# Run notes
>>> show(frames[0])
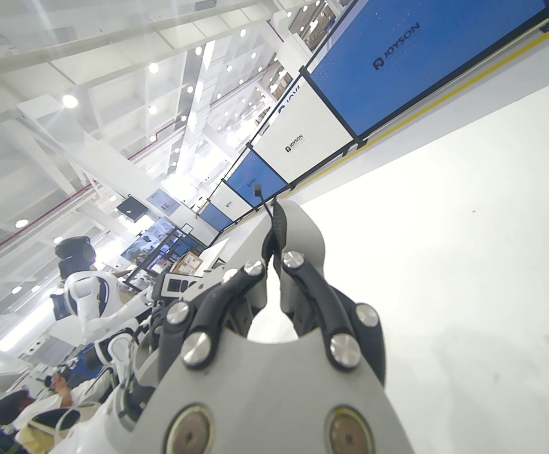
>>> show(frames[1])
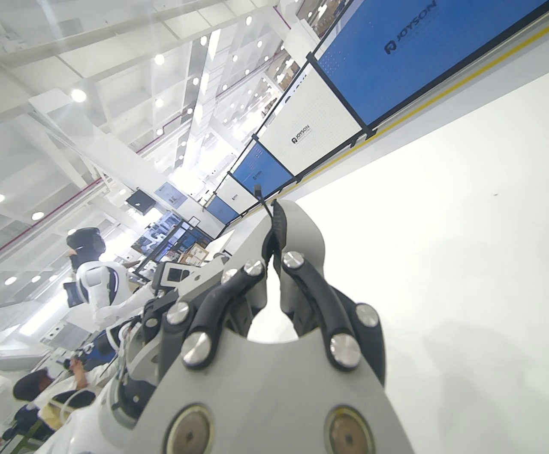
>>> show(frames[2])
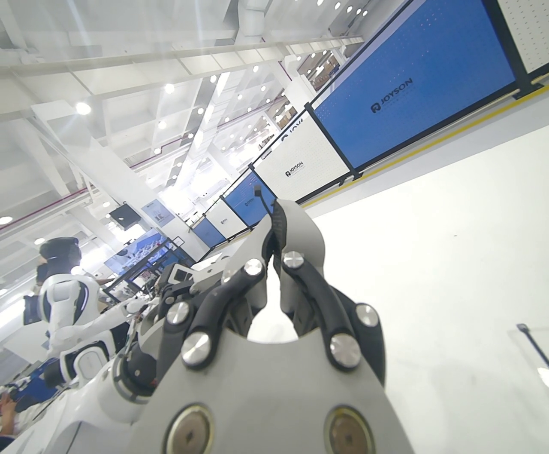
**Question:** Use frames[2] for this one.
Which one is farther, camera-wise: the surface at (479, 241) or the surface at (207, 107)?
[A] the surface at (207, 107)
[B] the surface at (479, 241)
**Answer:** [A] the surface at (207, 107)

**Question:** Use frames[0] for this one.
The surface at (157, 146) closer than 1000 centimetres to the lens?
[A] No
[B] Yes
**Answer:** [B] Yes

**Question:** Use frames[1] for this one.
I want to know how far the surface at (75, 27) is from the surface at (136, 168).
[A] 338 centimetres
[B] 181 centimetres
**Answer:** [A] 338 centimetres

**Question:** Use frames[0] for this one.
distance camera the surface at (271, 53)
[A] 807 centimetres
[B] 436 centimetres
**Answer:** [A] 807 centimetres

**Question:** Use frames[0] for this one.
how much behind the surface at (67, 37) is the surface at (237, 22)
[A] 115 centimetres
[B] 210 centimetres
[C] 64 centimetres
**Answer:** [B] 210 centimetres

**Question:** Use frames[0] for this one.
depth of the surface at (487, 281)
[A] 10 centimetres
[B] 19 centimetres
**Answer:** [B] 19 centimetres

